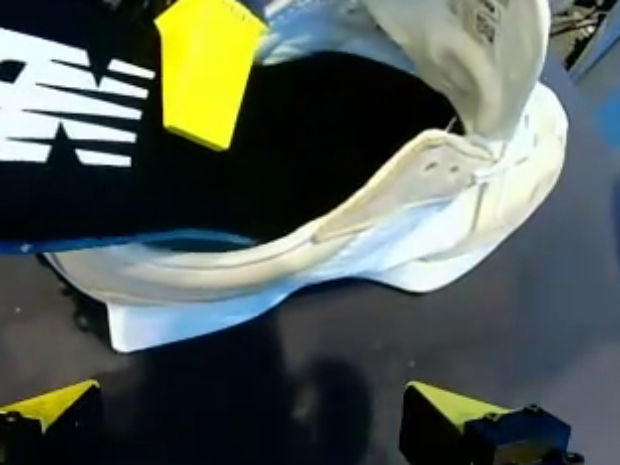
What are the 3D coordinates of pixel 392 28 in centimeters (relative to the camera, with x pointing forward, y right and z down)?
(14.0, 3.2, -7.4)

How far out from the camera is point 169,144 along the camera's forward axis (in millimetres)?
90

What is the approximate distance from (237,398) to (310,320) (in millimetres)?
52

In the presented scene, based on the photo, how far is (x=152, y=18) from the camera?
0.096m

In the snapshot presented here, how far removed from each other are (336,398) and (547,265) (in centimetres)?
16.6

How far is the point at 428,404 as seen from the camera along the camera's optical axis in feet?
0.318

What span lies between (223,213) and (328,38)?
3.78 inches

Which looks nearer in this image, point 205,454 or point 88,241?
point 88,241

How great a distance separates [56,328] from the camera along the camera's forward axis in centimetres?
17.4

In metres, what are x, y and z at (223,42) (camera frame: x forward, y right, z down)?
(0.095, -0.020, -0.047)

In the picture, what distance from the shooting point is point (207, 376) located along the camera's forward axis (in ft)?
0.603

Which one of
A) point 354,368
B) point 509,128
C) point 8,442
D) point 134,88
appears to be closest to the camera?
point 8,442

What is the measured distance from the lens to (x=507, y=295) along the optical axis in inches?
9.20

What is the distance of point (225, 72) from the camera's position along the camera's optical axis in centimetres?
9.7

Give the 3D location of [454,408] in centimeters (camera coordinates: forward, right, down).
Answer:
(9.0, 3.5, 4.1)

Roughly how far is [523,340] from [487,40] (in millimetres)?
183

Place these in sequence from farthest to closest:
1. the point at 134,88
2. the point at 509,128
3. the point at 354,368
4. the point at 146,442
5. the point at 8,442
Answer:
the point at 354,368 → the point at 146,442 → the point at 509,128 → the point at 134,88 → the point at 8,442

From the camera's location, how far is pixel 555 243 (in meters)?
0.256

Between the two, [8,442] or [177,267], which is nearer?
[8,442]

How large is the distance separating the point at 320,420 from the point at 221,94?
0.156m

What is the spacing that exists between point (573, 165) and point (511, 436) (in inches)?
11.51

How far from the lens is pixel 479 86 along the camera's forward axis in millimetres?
129
